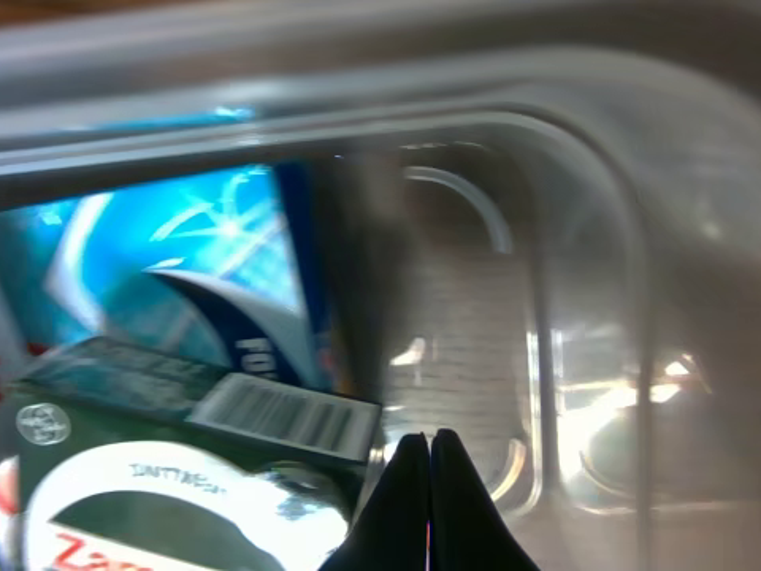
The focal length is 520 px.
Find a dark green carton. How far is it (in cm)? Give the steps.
Pixel: (195, 460)
Edges: (22, 452), (369, 458)
Apparent size = √((369 − 22)² + (458 − 452)²) = 347 px
True size ≈ 6.2 cm
Distance = focal length × true size / apparent size = 520 × 6.2 / 347 = 9.3 cm
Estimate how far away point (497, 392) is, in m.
0.142
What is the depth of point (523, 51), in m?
0.118
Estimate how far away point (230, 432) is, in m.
0.091
